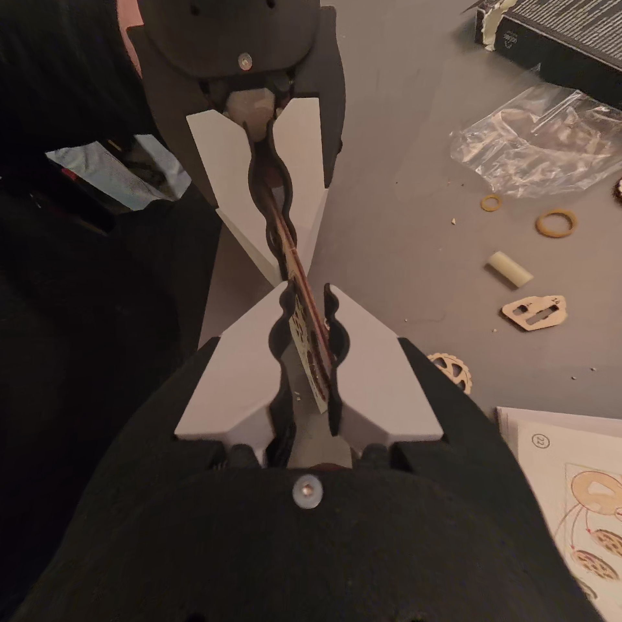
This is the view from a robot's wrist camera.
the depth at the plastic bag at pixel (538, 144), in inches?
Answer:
~7.2 inches.
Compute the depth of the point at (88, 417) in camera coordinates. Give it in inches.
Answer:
~7.1 inches.
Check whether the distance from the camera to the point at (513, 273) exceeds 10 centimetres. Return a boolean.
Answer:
True
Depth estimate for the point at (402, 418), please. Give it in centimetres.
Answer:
~6.7 centimetres.
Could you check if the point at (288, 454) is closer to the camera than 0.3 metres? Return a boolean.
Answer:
True
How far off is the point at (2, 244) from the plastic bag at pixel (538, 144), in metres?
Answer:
~0.376 metres.
